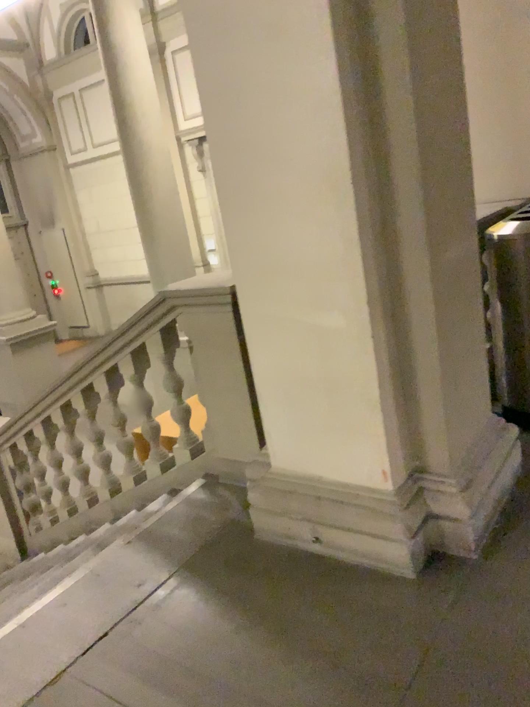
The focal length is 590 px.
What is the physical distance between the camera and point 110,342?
3.28 meters

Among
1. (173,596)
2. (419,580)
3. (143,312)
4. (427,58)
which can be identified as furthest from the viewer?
(143,312)

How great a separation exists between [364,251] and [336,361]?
0.41 metres

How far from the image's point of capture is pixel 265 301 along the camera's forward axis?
216 cm

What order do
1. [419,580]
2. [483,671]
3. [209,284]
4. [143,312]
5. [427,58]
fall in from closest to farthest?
[483,671] → [427,58] → [419,580] → [209,284] → [143,312]

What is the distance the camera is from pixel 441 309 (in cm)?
204

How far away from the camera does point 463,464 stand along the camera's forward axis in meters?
2.19

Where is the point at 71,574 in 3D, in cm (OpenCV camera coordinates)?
(-80, 95, 245)

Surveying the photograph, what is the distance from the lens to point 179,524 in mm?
2629

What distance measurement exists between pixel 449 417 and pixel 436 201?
750 millimetres

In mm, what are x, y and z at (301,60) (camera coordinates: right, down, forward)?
(113, -868, 1796)

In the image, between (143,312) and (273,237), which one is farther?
(143,312)

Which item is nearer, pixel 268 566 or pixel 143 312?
pixel 268 566

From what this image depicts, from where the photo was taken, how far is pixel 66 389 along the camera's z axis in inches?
144

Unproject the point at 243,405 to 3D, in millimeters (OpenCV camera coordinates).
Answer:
(-96, 279, 2730)

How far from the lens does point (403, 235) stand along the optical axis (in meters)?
1.97

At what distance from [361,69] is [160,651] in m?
1.97

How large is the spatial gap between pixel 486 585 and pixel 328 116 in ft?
5.22

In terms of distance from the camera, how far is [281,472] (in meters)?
2.39

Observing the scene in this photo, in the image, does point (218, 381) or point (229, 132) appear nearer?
point (229, 132)

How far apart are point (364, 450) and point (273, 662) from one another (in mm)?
747

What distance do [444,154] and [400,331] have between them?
2.04 feet

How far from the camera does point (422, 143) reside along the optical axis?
6.16ft
